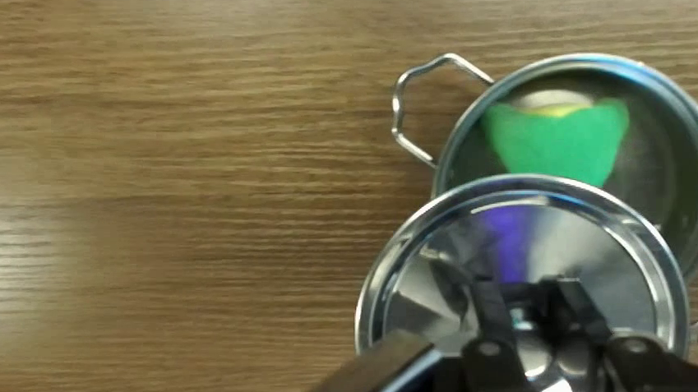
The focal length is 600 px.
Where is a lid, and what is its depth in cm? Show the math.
Pixel: (529, 227)
Opposite edges: (375, 263), (677, 264)
Size in pixels = sqrt((677 - 375)^2 + (264 - 263)^2) = 302 px
Real size: about 8.9 cm
Distance = focal length * real size / size in pixels = 600 * 8.9 / 302 = 17.7 cm
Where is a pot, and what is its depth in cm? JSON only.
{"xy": [664, 173], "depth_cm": 21.2}
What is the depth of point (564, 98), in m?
0.206
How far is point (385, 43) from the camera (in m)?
0.225
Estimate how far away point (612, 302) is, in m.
0.182
